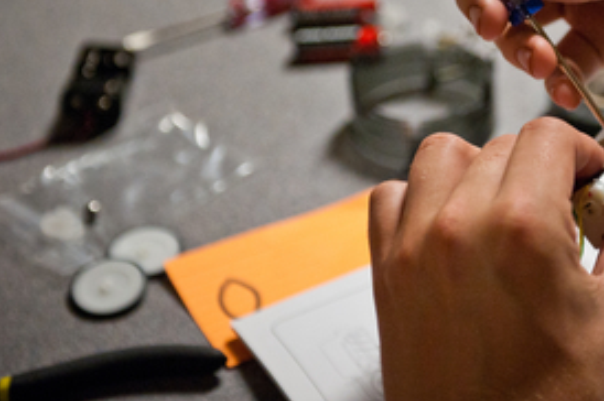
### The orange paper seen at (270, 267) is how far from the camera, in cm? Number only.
52.2

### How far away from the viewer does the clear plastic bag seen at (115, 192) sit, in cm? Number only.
56.2

